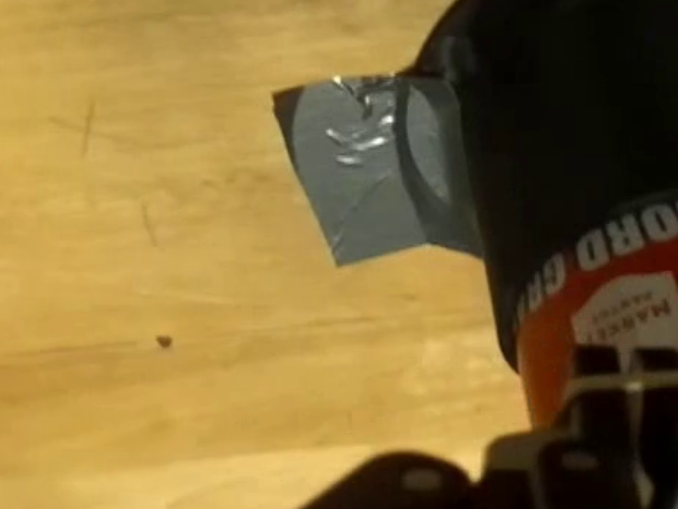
Comparing how far the surface at (40,152) and the surface at (640,218) are from the camera, the farther is the surface at (40,152).
Relative to the camera, the surface at (433,473) sits at a depth of 121 millimeters.
The surface at (409,253) is at a depth of 317 millimeters.
